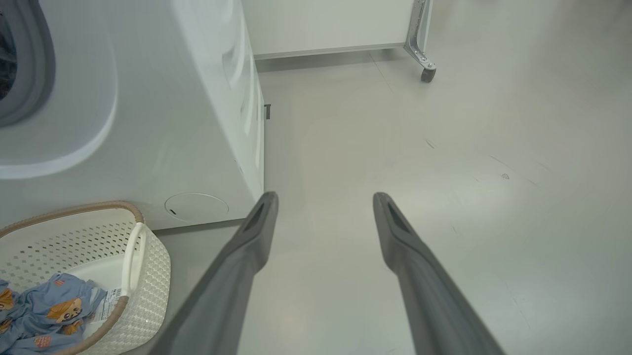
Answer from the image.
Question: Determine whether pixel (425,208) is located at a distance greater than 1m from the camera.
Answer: No.

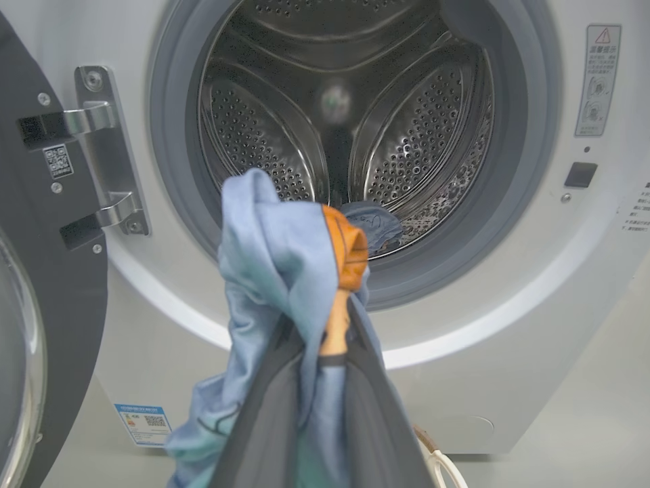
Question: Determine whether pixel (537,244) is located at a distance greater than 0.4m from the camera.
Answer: No.

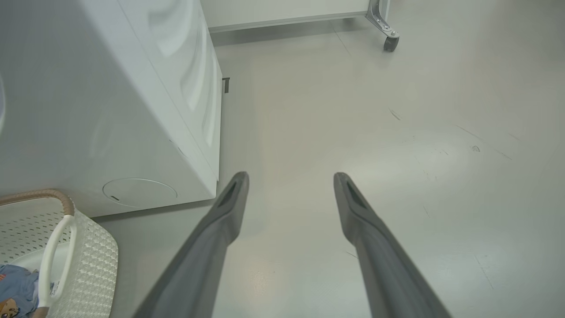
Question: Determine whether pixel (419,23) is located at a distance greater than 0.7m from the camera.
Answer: Yes.

